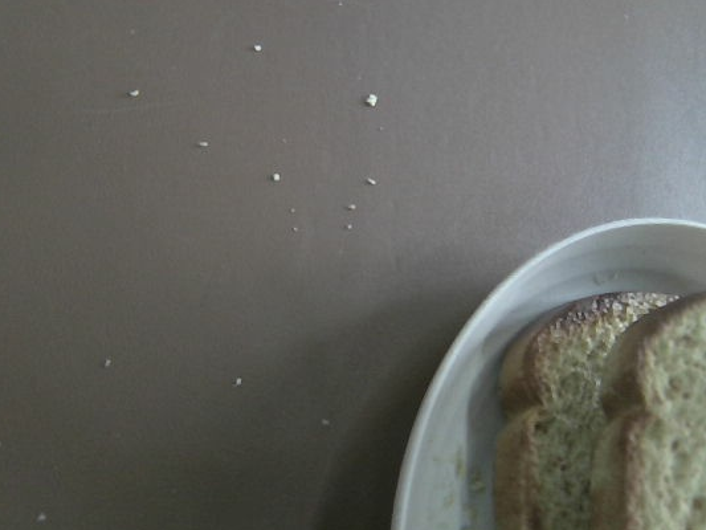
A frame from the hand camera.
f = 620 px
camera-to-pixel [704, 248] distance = 203 millimetres
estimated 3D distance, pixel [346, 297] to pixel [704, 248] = 120 millimetres
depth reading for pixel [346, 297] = 185 millimetres
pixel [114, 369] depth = 162 millimetres
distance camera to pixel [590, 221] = 219 millimetres
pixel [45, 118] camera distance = 172 millimetres
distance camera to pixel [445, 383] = 175 millimetres
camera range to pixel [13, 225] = 163 millimetres
